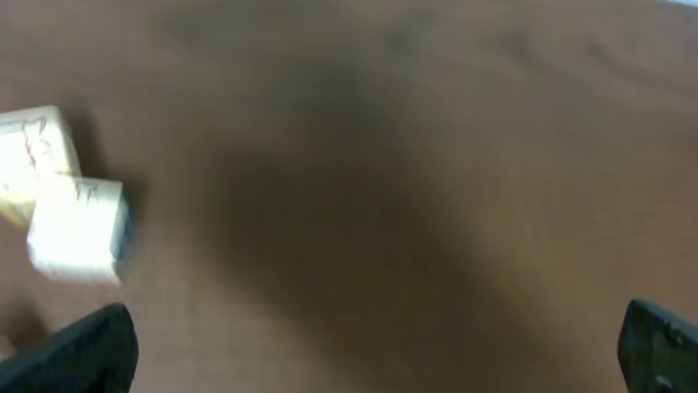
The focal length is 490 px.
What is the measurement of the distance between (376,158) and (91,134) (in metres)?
0.151

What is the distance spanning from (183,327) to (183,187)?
0.069 meters

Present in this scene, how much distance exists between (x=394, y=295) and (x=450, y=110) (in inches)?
4.97

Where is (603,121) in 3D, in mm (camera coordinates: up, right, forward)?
(56, 189, 352)

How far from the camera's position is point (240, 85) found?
278 mm

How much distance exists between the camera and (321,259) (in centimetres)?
26.1

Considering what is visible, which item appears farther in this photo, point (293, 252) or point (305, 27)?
point (305, 27)

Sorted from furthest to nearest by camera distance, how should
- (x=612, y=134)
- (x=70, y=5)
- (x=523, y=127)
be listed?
(x=612, y=134)
(x=523, y=127)
(x=70, y=5)

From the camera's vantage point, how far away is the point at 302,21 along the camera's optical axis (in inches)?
11.93

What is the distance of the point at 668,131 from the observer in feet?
1.209

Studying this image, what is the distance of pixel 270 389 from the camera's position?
0.773ft

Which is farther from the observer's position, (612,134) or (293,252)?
(612,134)

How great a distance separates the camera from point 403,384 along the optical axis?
9.95 inches

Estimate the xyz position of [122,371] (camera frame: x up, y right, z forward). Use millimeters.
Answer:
(-33, -42, 95)

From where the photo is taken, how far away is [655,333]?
3.31 inches

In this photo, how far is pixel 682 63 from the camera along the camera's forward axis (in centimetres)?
40.0

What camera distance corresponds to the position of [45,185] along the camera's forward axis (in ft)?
0.675

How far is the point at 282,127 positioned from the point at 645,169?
0.266m

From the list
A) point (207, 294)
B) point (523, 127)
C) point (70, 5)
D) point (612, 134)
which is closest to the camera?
point (207, 294)

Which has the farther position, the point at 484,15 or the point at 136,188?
the point at 484,15

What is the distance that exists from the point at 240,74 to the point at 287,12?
5.5 centimetres

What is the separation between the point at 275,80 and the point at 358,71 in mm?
53

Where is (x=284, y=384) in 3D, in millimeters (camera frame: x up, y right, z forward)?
(-89, -30, 237)
